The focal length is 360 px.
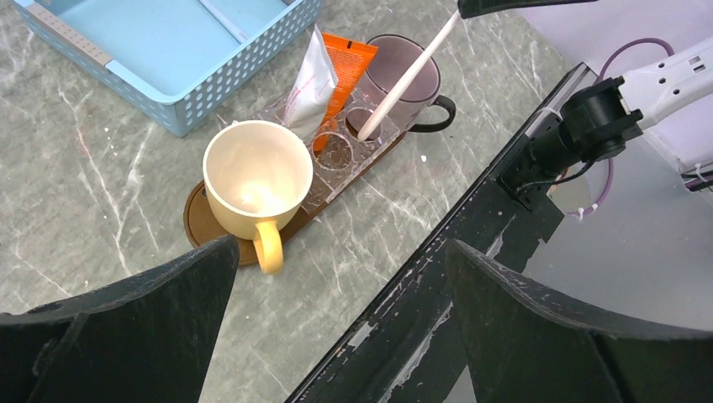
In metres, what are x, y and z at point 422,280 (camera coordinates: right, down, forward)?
(0.078, 0.089, 0.425)

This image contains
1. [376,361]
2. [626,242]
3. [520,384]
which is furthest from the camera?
[626,242]

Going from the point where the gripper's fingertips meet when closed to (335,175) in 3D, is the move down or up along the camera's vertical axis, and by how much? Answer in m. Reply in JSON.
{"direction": "up", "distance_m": 0.042}

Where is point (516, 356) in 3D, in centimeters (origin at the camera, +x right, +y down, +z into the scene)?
(3.8, 3.6, 8.5)

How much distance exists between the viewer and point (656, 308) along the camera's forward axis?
1.743ft

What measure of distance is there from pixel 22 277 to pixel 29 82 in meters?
0.199

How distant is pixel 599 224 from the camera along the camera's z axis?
552mm

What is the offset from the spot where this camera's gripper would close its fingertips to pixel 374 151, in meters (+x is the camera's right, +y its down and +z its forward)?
(0.024, -0.066, 0.190)

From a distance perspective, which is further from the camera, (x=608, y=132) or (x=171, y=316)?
(x=608, y=132)

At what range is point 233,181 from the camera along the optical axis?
1.107ft

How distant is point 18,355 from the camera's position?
5.4cm

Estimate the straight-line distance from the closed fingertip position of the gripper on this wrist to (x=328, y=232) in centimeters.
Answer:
26.1

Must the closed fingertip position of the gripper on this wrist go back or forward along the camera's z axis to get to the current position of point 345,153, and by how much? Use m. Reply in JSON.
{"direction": "forward", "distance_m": 0.182}

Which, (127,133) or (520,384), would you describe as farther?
(127,133)

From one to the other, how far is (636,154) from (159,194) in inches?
30.29

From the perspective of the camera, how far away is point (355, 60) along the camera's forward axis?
291 mm

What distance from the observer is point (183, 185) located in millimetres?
376

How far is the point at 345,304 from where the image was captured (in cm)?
38.6

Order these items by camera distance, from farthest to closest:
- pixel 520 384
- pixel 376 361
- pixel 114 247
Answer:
pixel 376 361 → pixel 114 247 → pixel 520 384

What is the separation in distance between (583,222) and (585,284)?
9.6cm

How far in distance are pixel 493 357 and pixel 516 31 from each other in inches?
28.63

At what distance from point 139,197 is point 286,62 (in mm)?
247

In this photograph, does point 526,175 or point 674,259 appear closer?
point 526,175

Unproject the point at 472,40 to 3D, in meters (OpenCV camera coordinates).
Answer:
(0.199, -0.279, 0.615)

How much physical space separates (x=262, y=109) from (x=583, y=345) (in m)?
0.429

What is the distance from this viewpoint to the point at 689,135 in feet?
2.197

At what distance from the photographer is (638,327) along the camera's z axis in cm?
6.4
